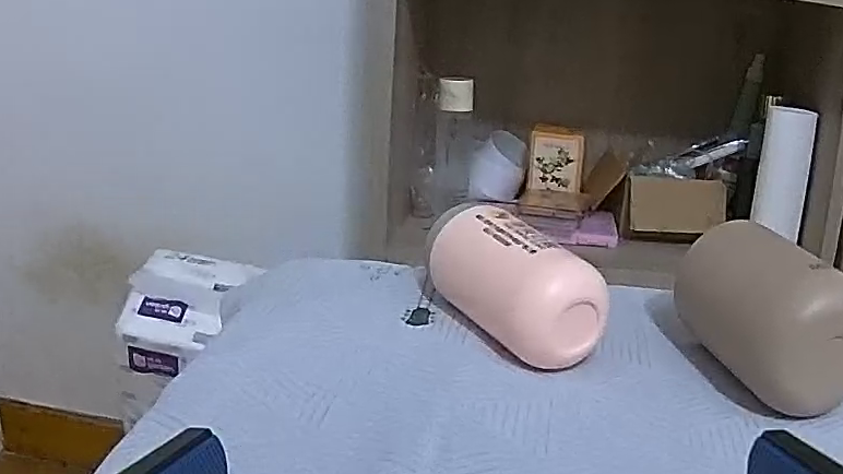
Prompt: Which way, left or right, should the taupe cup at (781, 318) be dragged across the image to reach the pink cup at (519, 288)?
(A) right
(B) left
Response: (B) left

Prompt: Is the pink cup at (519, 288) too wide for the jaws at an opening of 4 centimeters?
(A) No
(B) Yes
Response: (B) Yes

